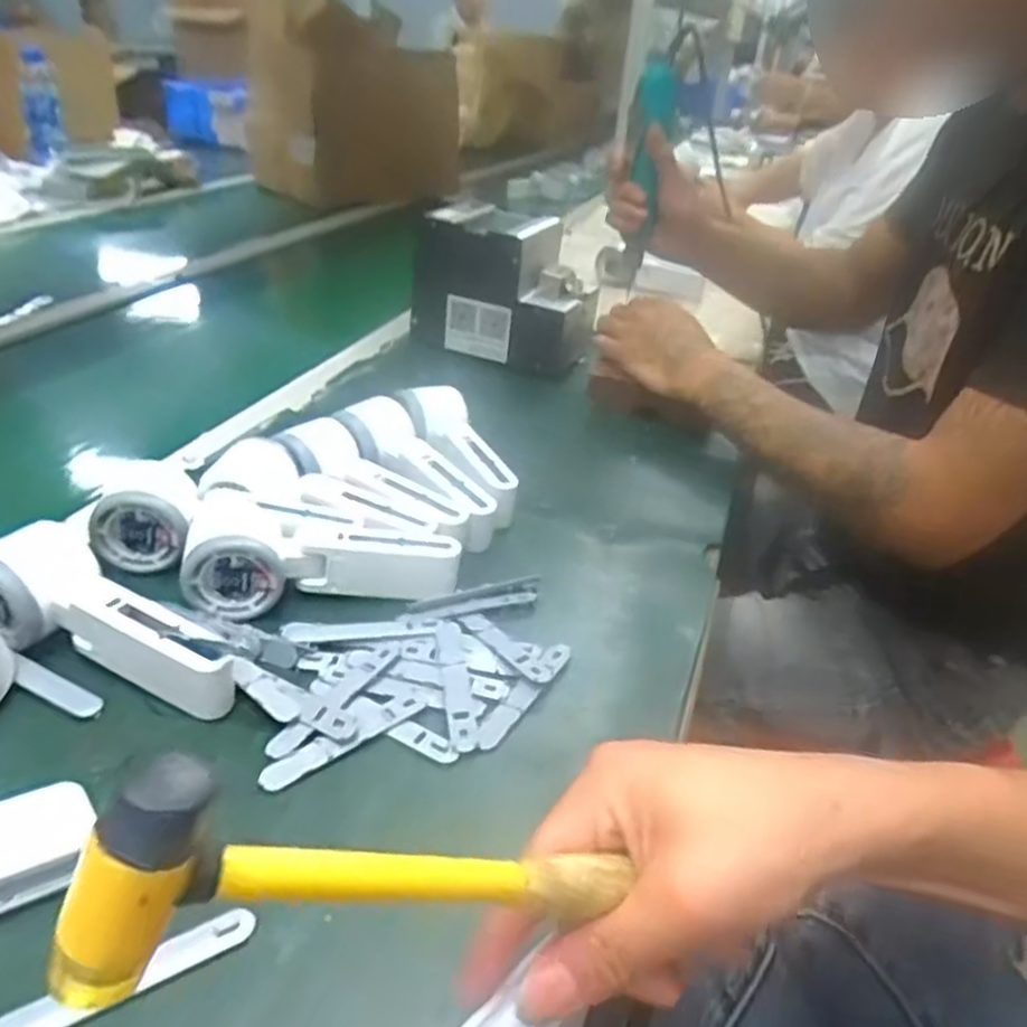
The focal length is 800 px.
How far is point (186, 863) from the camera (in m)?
0.215
